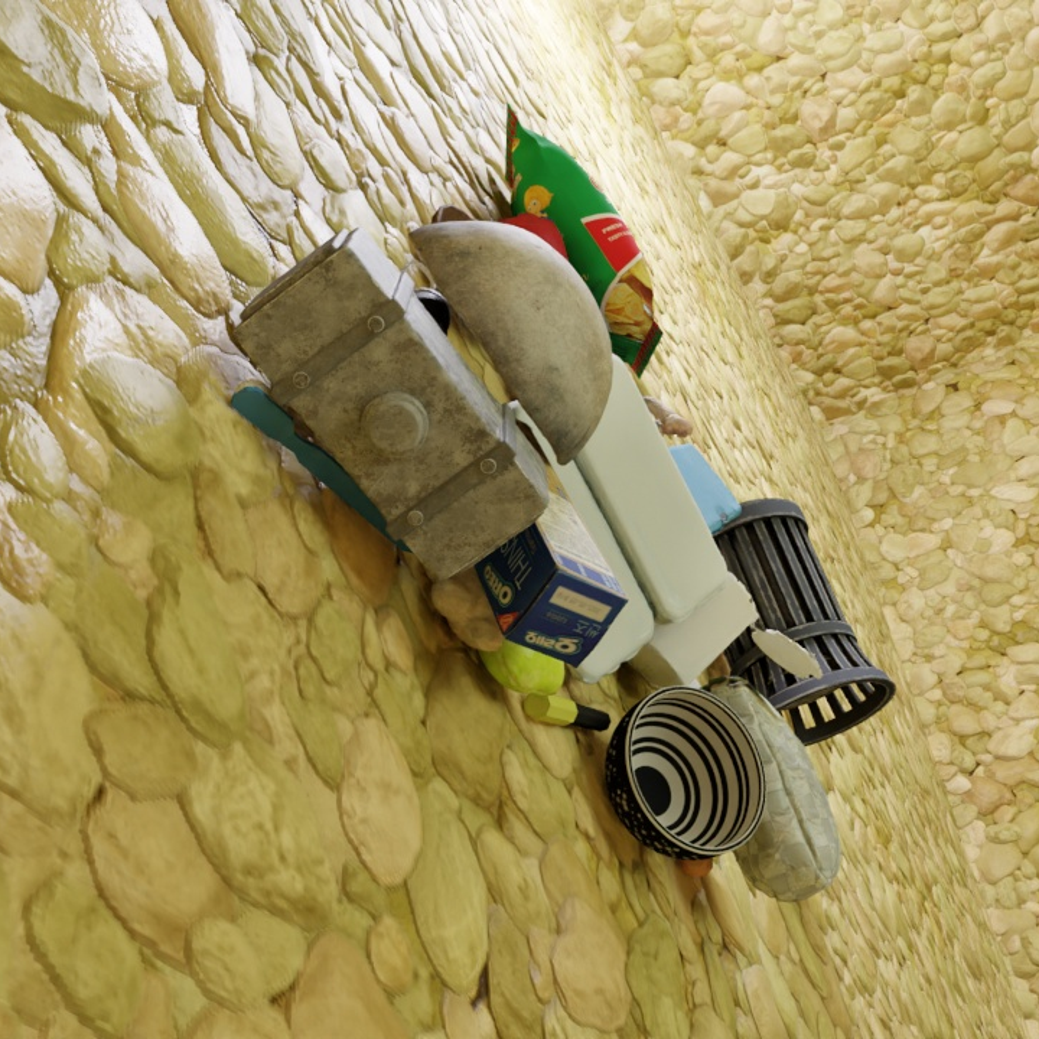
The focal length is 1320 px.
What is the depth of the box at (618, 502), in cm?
97.6
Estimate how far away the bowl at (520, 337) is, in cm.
85.7
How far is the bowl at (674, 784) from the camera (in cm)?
93.9
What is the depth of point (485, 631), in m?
0.785
